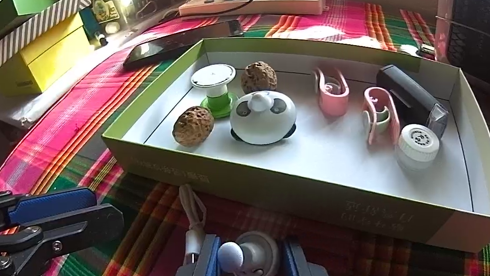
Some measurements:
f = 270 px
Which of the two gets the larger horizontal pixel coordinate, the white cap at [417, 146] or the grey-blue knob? the white cap
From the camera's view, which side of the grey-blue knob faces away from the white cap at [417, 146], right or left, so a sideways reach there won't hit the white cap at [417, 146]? left
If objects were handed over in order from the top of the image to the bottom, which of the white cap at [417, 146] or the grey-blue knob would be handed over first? the white cap
